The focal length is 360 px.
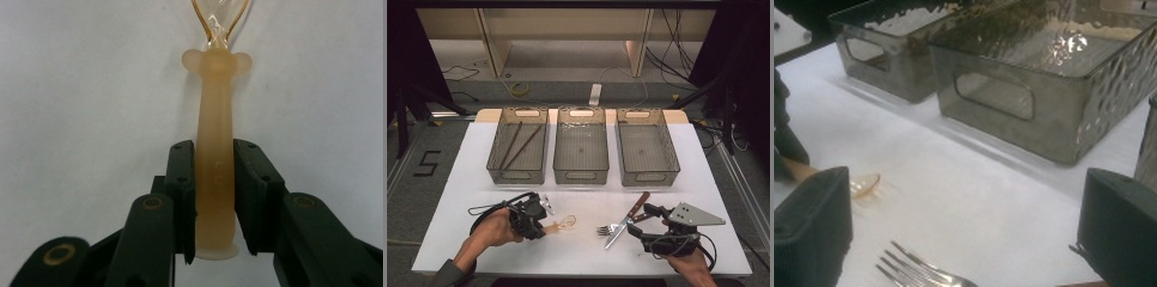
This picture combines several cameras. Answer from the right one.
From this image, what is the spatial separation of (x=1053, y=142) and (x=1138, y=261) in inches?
7.88

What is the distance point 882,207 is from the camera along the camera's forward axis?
0.871ft

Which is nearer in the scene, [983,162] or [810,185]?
[810,185]

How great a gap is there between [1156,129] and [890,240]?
17.8 cm

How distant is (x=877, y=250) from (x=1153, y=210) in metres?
0.19

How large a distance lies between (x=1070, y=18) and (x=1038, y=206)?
1.057 ft

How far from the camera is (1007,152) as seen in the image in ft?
1.01

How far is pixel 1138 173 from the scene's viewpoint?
0.766 ft

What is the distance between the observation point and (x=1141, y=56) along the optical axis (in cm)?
30.0

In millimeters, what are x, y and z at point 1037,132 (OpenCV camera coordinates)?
(55, -8, 284)

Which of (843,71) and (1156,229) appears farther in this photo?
(843,71)

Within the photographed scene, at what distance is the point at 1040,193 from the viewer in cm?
26.5

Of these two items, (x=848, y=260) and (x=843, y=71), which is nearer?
(x=848, y=260)

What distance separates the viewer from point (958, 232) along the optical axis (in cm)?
24.1

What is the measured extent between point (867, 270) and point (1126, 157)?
21.3cm

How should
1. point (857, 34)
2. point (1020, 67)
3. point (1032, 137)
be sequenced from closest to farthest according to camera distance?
point (1020, 67), point (1032, 137), point (857, 34)

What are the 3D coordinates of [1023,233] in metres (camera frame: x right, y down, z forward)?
(0.038, 0.060, 0.236)

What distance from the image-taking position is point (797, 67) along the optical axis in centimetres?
51.1

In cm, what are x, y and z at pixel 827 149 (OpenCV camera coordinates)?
(-13.6, 0.6, 33.7)

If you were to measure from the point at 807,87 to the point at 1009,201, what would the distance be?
32.9cm

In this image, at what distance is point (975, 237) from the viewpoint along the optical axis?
0.776ft

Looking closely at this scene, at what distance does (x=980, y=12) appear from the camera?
1.347 feet

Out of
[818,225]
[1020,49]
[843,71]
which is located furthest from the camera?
[843,71]
